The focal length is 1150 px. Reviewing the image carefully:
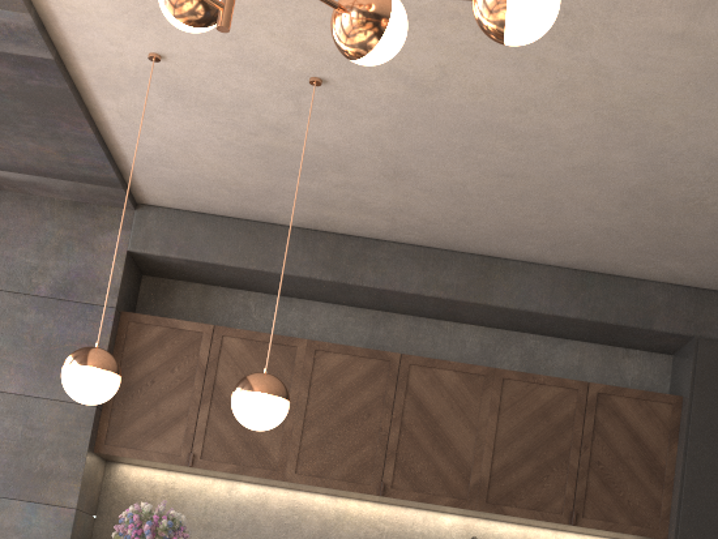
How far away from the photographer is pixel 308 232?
695 centimetres

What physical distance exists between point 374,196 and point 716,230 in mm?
1791

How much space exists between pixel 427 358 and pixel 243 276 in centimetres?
122

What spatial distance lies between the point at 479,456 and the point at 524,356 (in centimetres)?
83

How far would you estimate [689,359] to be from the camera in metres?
6.80

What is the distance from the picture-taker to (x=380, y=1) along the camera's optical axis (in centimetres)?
288

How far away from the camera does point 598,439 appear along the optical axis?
673 cm

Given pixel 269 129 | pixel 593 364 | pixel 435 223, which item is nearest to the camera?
pixel 269 129

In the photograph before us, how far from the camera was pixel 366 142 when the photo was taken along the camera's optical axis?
222 inches

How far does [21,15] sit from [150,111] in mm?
950

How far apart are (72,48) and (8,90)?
591mm

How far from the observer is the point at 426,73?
4.89 metres

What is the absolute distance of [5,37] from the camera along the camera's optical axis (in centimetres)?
508

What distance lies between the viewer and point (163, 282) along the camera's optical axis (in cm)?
737

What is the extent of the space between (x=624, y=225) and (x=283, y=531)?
107 inches

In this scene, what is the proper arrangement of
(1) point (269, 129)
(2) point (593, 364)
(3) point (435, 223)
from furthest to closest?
(2) point (593, 364)
(3) point (435, 223)
(1) point (269, 129)

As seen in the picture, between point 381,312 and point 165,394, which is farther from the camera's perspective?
point 381,312

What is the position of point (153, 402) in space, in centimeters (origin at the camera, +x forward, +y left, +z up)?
(679, 122, -78)

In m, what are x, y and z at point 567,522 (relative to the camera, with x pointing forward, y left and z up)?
(6.57, -1.21, -1.47)

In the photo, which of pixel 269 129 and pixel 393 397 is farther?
pixel 393 397

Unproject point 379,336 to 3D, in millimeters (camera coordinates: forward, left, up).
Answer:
(7264, -127, -419)

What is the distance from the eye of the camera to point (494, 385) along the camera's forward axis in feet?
22.4

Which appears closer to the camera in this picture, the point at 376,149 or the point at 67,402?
the point at 376,149
